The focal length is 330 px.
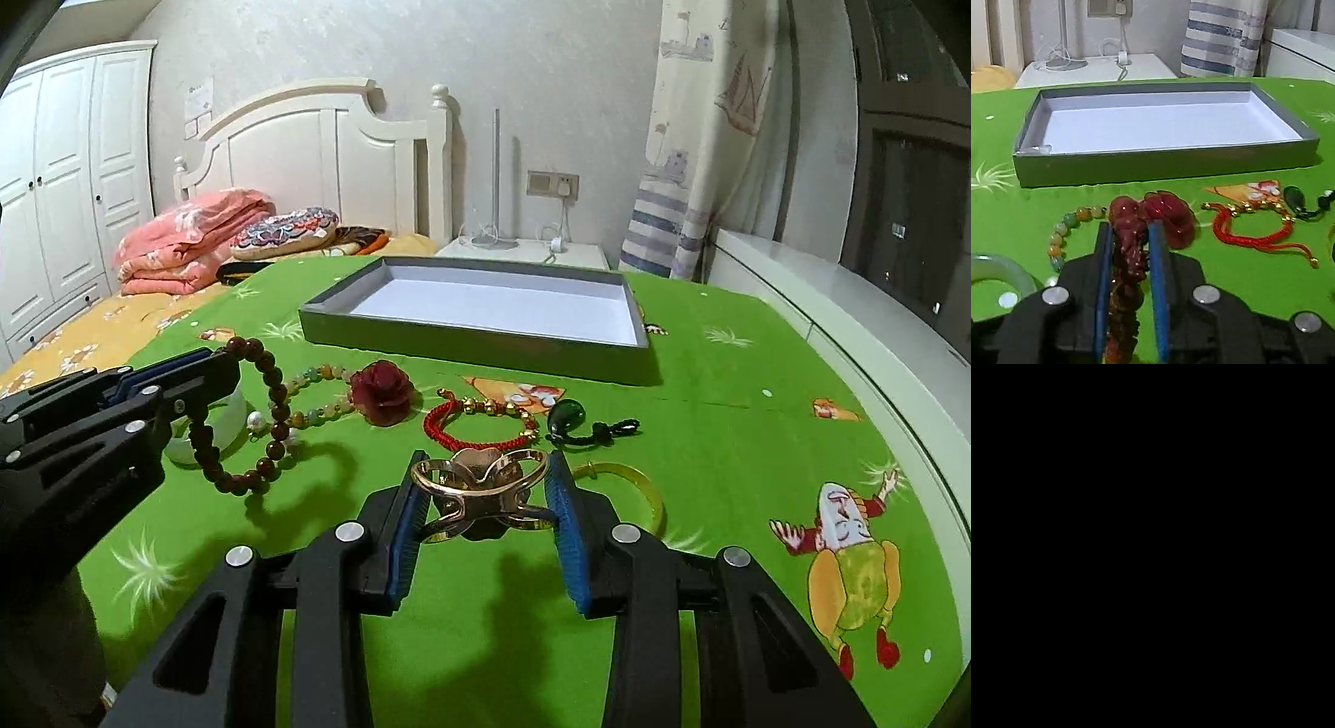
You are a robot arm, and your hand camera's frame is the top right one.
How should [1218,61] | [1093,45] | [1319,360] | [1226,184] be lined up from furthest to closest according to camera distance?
1. [1093,45]
2. [1218,61]
3. [1226,184]
4. [1319,360]

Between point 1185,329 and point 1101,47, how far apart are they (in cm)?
129.0

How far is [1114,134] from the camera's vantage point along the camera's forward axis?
1.170 ft

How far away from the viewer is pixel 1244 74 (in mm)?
821

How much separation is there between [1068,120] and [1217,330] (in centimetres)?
35.6

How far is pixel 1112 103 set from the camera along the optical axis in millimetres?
416

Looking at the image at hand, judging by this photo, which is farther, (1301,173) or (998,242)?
(1301,173)

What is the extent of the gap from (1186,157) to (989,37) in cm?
112.9

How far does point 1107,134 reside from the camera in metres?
0.359

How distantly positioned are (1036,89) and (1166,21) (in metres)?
0.908

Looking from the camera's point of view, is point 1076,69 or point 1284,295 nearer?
point 1284,295

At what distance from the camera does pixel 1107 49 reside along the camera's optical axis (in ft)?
4.016

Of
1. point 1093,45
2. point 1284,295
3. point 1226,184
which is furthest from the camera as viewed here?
point 1093,45

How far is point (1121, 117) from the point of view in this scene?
0.392 meters

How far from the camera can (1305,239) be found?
23.4 cm

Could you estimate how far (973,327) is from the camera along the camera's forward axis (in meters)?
0.061

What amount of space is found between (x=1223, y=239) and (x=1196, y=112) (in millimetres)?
224

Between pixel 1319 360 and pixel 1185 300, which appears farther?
pixel 1185 300

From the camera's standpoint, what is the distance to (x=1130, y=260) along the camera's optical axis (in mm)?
115

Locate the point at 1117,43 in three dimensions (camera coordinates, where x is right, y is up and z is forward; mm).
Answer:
(-137, 544, 1218)

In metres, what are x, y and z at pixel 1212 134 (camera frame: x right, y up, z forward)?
(0.067, 0.053, 0.366)

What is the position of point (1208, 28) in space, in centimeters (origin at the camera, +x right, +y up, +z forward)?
(18.1, 47.4, 94.0)

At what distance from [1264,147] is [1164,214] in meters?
0.128
